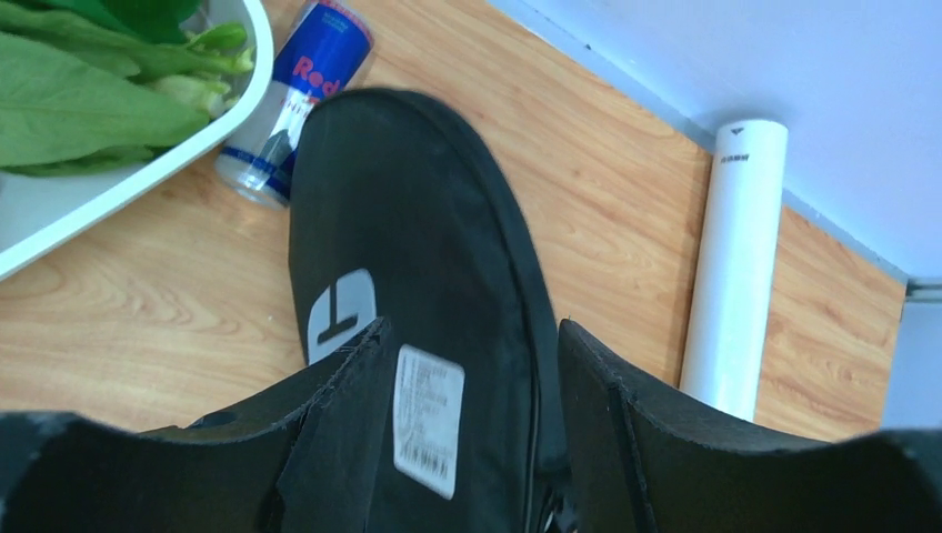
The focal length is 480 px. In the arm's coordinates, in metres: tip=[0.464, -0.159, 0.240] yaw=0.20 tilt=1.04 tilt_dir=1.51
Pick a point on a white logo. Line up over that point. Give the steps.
White logo: pixel (344, 305)
Going straight down, the gripper lands at: (426, 324)
Error right in the image: about -0.024 m
Error up in the image: about 0.008 m
Image right, in the arm's axes = (cos(yaw), sin(yaw)) = (cos(0.20), sin(0.20)) = (0.980, 0.199)
Image up, in the arm's axes = (-sin(yaw), cos(yaw)) = (-0.199, 0.980)
Move = error right * image right + error up * image up = -0.024 * (0.980, 0.199) + 0.008 * (-0.199, 0.980) = (-0.025, 0.003) m
Goal = tip + move = (0.464, -0.159) + (-0.025, 0.003) = (0.439, -0.156) m
Distance to move = sqrt((-0.025)^2 + 0.003^2) = 0.025 m
Lined up before moving (within 0.02 m)? 0.025 >= 0.02, so no
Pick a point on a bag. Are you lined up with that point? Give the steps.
Bag: pixel (413, 254)
Going straight down, the gripper lands at: (426, 324)
Error right in the image: about -0.004 m
Error up in the image: about 0.028 m
Image right, in the arm's axes = (cos(yaw), sin(yaw)) = (cos(0.20), sin(0.20)) = (0.980, 0.199)
Image up, in the arm's axes = (-sin(yaw), cos(yaw)) = (-0.199, 0.980)
Move = error right * image right + error up * image up = -0.004 * (0.980, 0.199) + 0.028 * (-0.199, 0.980) = (-0.009, 0.027) m
Goal = tip + move = (0.464, -0.159) + (-0.009, 0.027) = (0.455, -0.132) m
Distance to move = sqrt((-0.009)^2 + 0.027^2) = 0.028 m
Lined up (within 0.02 m)? 0.028 >= 0.02, so no
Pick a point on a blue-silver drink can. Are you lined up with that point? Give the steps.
Blue-silver drink can: pixel (322, 56)
Going straight down, the gripper lands at: (426, 324)
Error right in the image: about -0.034 m
Error up in the image: about 0.166 m
Image right, in the arm's axes = (cos(yaw), sin(yaw)) = (cos(0.20), sin(0.20)) = (0.980, 0.199)
Image up, in the arm's axes = (-sin(yaw), cos(yaw)) = (-0.199, 0.980)
Move = error right * image right + error up * image up = -0.034 * (0.980, 0.199) + 0.166 * (-0.199, 0.980) = (-0.066, 0.156) m
Goal = tip + move = (0.464, -0.159) + (-0.066, 0.156) = (0.398, -0.003) m
Distance to move = sqrt((-0.066)^2 + 0.156^2) = 0.169 m
Lined up (within 0.02 m)? 0.169 >= 0.02, so no
